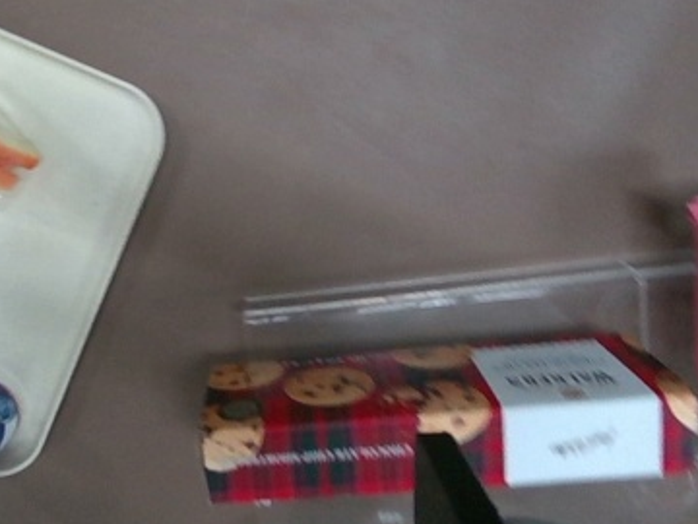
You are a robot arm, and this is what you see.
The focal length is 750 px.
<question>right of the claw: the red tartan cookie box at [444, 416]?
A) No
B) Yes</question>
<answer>B</answer>
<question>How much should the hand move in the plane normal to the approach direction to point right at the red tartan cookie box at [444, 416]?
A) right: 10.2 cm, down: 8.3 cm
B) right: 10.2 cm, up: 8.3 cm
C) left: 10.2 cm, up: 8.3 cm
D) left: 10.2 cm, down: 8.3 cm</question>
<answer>A</answer>
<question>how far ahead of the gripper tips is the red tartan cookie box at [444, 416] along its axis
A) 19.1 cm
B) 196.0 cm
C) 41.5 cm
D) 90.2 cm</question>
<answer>A</answer>
